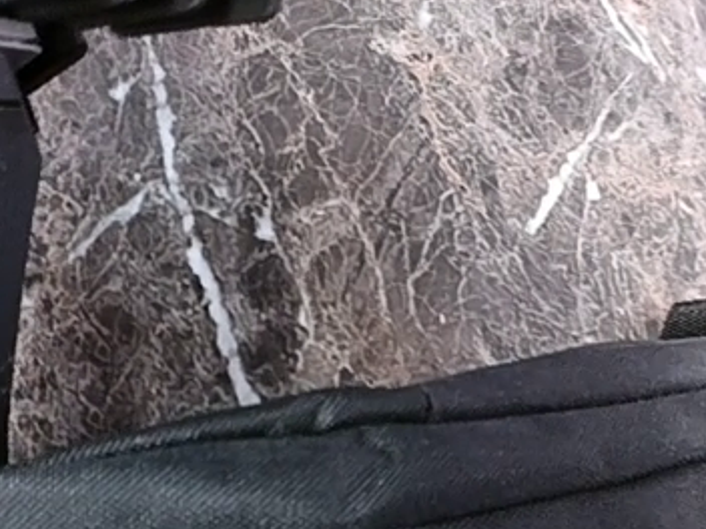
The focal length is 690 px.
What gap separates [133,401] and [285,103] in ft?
0.39

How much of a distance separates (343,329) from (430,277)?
0.123 ft

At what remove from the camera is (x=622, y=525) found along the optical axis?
0.326 ft

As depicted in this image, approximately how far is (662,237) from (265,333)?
180 mm

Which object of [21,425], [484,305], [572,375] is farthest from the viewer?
[484,305]

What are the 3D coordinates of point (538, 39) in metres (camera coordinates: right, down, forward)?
(0.085, -0.102, 0.294)

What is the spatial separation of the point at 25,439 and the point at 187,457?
5.05 inches

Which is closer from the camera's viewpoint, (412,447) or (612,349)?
(412,447)

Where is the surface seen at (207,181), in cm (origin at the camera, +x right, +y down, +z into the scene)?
(-4.8, -2.8, 22.5)

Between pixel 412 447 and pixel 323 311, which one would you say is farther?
pixel 323 311

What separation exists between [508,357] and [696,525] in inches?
5.36

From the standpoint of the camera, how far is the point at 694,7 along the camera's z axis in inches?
13.67

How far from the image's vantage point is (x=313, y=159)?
0.786 feet

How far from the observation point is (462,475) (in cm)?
9.1

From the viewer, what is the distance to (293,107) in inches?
9.60

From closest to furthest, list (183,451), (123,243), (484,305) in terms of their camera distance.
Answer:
(183,451) < (123,243) < (484,305)

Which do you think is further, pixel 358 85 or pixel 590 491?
pixel 358 85

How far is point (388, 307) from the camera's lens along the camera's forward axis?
9.08 inches

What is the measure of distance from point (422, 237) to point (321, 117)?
0.06 m

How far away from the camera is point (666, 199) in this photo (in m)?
0.29

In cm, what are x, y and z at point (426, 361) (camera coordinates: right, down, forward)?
(2.5, 3.2, 22.9)

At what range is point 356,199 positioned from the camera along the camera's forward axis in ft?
0.79

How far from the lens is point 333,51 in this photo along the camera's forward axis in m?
0.26
